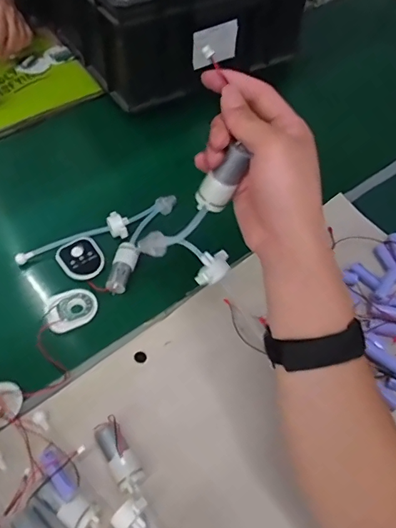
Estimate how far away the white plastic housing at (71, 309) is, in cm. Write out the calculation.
Edges: (44, 322), (97, 301)
Real size ≈ 6.6 cm
Size in pixels = sqrt((97 - 44)^2 + (322 - 301)^2) = 57 px
Focal length ≈ 460 px
Distance from the camera = focal length * real size / size in pixels = 460 * 6.6 / 57 = 53.3 cm
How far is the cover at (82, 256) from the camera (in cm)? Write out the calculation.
Edges: (68, 242), (94, 279)
Real size ≈ 5.5 cm
Size in pixels = sqrt((94 - 68)^2 + (279 - 242)^2) = 45 px
Distance from the camera = focal length * real size / size in pixels = 460 * 5.5 / 45 = 56.2 cm
